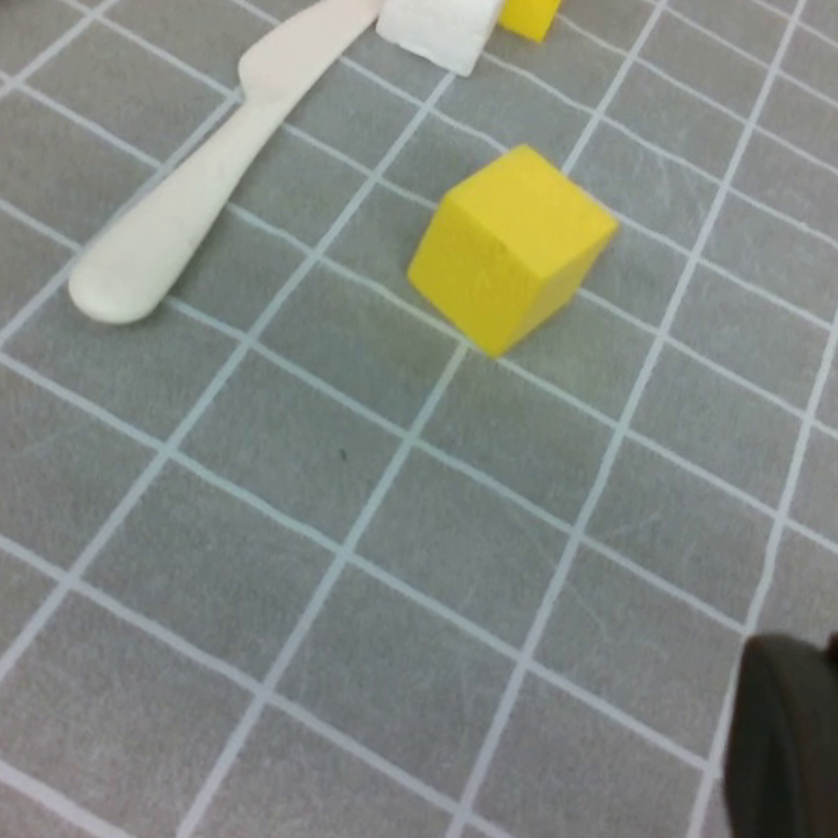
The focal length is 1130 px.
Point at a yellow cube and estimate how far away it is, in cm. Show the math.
Position in the image: (513, 240)
Opposite edges: (445, 315), (567, 181)
Apparent size = sqrt((567 - 445)^2 + (315 - 181)^2) = 181 px
Actual size: about 4.8 cm
Distance from the camera = focal length * actual size / apparent size = 1130 * 4.8 / 181 = 30.0 cm
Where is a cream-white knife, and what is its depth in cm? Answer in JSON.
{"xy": [139, 257], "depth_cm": 28.5}
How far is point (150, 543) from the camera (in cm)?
25.4
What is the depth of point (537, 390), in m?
0.310
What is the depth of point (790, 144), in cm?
40.3
